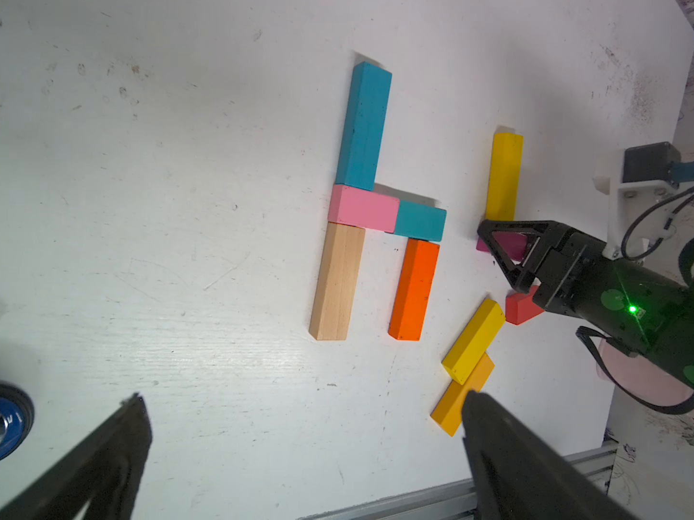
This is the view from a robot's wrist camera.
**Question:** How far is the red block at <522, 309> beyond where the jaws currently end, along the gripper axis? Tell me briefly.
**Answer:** Approx. 0.240 m.

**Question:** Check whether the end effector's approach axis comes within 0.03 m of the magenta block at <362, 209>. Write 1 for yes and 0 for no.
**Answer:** 0

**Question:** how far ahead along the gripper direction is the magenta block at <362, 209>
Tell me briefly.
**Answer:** 0.176 m from the fingertips.

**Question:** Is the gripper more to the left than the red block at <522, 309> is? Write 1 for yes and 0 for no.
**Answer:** 1

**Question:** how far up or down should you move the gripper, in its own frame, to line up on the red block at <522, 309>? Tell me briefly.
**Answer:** It's 0.166 m down in the gripper's frame.

